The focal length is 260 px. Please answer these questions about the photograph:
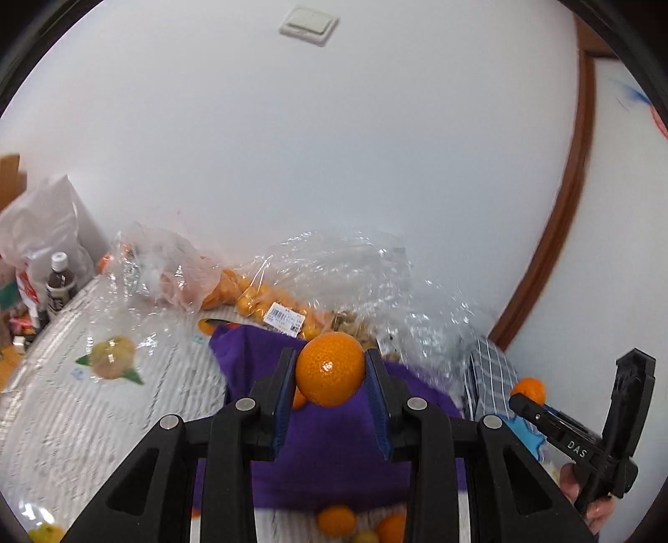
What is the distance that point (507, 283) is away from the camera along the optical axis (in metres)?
0.620

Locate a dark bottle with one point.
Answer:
(58, 284)

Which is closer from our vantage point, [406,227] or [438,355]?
[438,355]

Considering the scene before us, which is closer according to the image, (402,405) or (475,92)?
(402,405)

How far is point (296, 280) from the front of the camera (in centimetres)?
42.7

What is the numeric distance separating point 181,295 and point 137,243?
0.338 feet

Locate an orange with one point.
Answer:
(330, 369)

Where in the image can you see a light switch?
(309, 26)

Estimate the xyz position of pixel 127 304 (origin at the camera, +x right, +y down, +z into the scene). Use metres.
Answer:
(-0.237, 0.017, 0.232)

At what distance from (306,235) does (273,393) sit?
0.349 m

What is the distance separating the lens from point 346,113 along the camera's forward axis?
0.375 metres

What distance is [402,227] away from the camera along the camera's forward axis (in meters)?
0.492

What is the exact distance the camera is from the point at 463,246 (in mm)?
538

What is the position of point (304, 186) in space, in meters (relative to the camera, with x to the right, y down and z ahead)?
(-0.044, -0.182, 0.425)

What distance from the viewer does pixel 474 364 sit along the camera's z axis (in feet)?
1.436

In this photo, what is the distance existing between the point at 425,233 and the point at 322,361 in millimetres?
472

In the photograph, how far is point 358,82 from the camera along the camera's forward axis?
0.347 m

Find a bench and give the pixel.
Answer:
(75, 401)

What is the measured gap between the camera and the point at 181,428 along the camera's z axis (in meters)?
0.066

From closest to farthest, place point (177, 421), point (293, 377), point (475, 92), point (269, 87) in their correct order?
point (177, 421)
point (293, 377)
point (269, 87)
point (475, 92)

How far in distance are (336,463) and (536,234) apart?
77.3 centimetres
